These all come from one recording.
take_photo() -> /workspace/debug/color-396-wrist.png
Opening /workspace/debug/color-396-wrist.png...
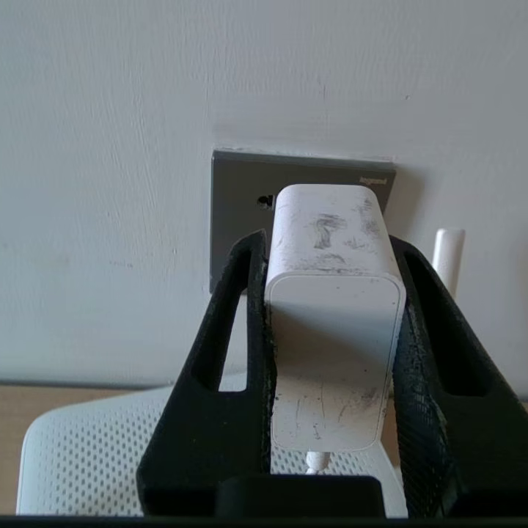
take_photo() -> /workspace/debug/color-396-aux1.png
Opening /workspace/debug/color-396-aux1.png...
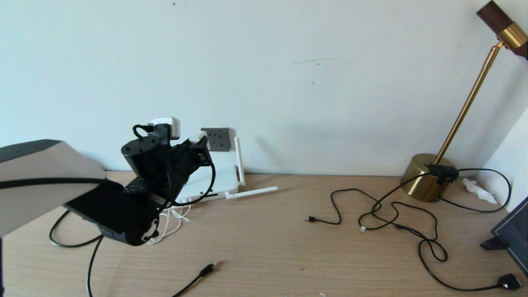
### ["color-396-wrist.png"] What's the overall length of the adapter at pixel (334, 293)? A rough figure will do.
7 centimeters

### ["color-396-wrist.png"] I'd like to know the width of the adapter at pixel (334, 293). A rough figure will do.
3 centimeters

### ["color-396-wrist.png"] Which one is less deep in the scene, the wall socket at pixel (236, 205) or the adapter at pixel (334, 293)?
The adapter

